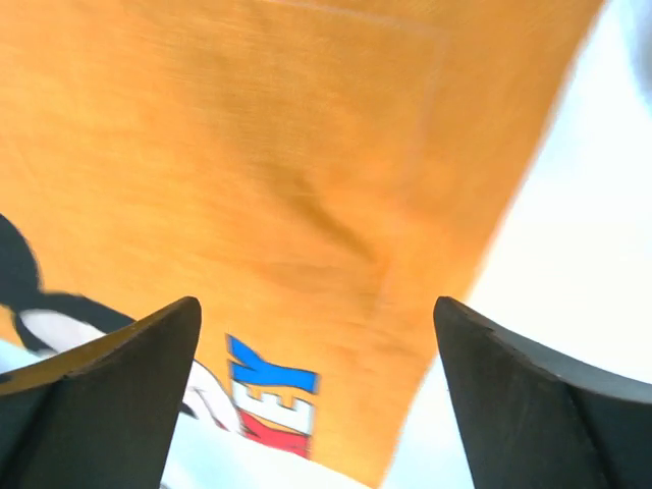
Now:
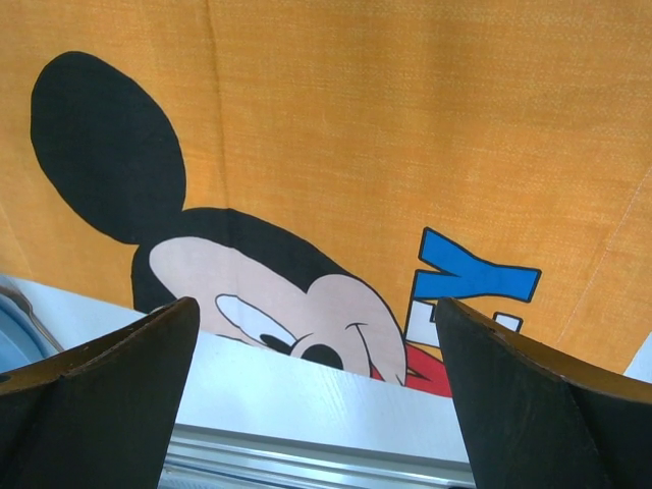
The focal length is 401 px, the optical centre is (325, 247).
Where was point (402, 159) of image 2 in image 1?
[338, 291]
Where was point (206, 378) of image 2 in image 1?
[255, 475]
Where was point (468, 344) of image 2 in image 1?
on the gripper
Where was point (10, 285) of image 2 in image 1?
hidden
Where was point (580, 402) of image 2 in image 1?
on the gripper
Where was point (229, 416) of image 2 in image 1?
out of view
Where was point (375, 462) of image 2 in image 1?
out of view
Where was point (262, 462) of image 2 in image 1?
out of view
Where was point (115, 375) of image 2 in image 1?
on the gripper
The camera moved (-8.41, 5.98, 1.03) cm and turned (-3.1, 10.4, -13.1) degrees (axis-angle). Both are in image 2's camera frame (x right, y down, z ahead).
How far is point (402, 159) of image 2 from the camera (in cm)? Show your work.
Same point in image 1: (338, 291)
Lens distortion: small
Without the rotation = (338, 291) rotated by (3.1, -10.4, 13.1) degrees = (258, 263)
Shift in x = 258 - 402 = -144 px
Pixels from centre = 258 - 325 = -67 px
Depth = (focal length * move right - pixels from centre * move ahead) / shift = (401 * (-8.41) - (-67) * 1.03) / (-144) = (-3372.41 - (-69.01)) / (-144) = -3303.4 / (-144) = 22.9 cm
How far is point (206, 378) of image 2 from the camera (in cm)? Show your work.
Same point in image 1: (255, 475)
Lens distortion: small
Without the rotation = (255, 475) rotated by (3.1, -10.4, 13.1) degrees = (130, 429)
Shift in x = 130 - 206 = -76 px
Pixels from centre = 130 - 325 = -195 px
Depth = (focal length * move right - pixels from centre * move ahead) / shift = (401 * (-8.41) - (-195) * 1.03) / (-76) = (-3372.41 - (-200.85)) / (-76) = -3171.56 / (-76) = 41.7 cm
